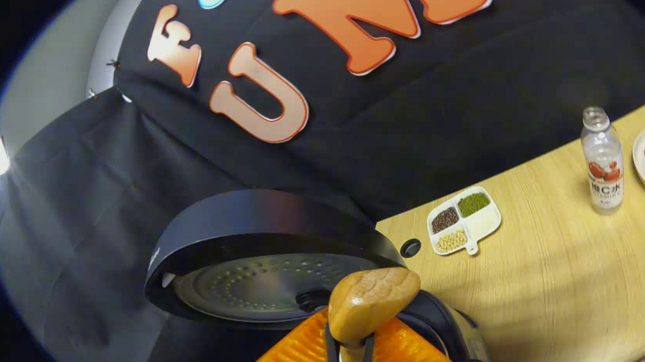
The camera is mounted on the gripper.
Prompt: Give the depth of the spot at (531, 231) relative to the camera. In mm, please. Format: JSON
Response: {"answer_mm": 316}

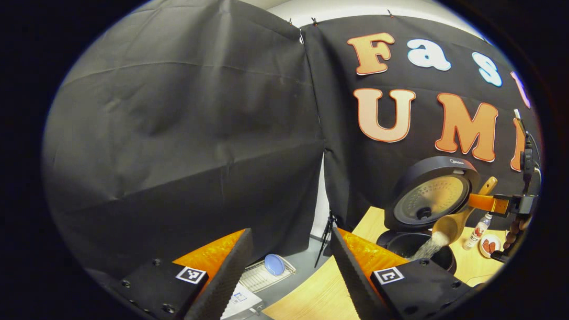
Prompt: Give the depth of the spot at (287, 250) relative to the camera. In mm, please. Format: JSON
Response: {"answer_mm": 1215}

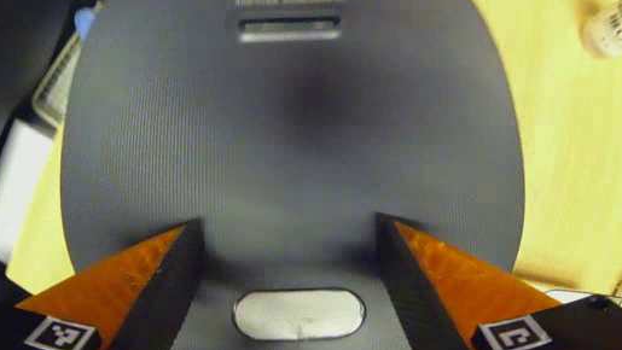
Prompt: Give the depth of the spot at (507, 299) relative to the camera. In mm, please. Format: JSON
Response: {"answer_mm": 103}

